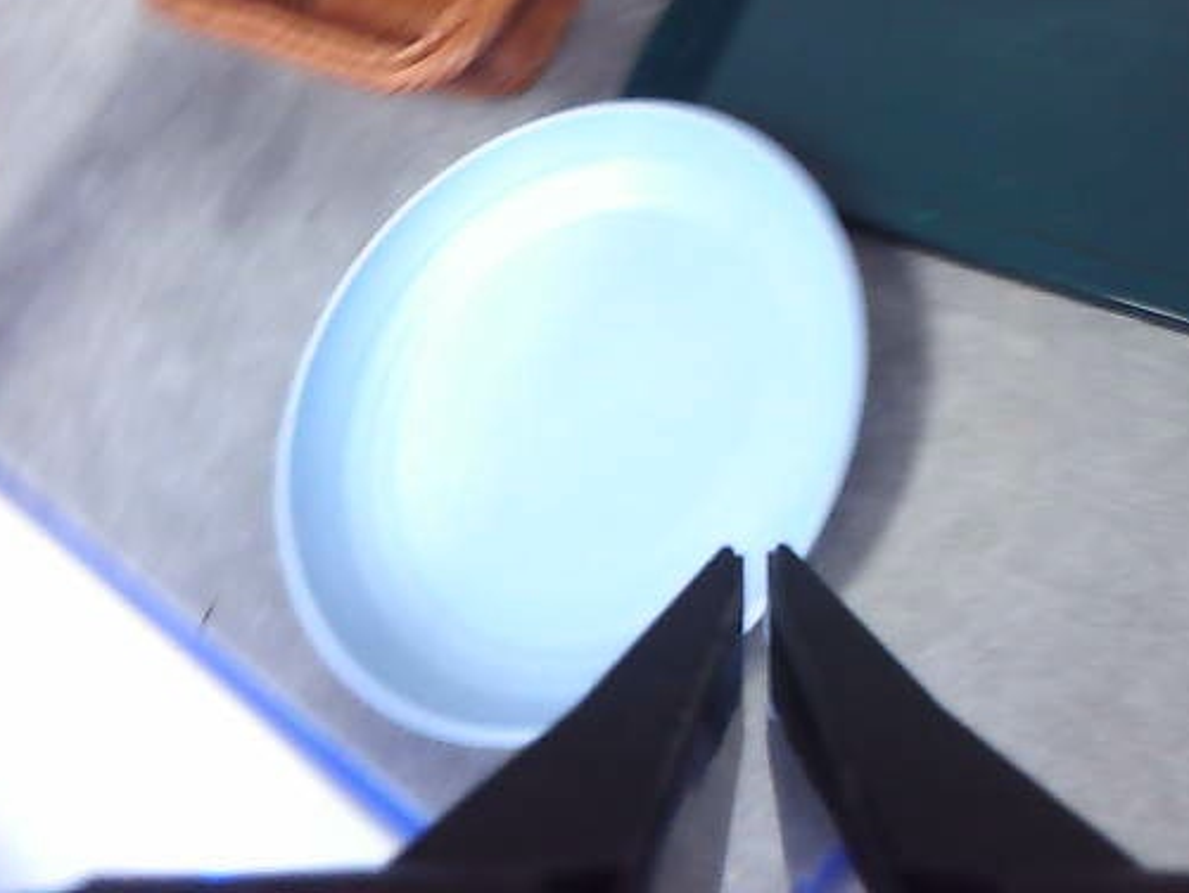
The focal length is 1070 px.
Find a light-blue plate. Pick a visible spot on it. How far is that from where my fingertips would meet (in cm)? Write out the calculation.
Where the fingertips would meet: pixel (758, 576), depth ~ 12.3 cm
Light-blue plate: pixel (580, 376), depth ~ 34.8 cm
Ahead = object depth - fingertip depth = 34.8 - 12.3 = 22.5 cm
Right of the fingertips ~ -5.6 cm
Down from the fingertips ~ -1.1 cm
Straight-line distance = sqrt(ahead**2 + right**2 + down**2) = sqrt(22.5**2 + (-5.6)**2 + (-1.1)**2) = 23.2 cm
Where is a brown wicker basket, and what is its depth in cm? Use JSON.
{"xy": [475, 15], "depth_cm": 34.5}
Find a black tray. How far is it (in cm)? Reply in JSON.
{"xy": [1140, 55], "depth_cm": 31.0}
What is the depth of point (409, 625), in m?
0.336
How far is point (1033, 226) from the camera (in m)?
0.302
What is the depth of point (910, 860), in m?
0.065
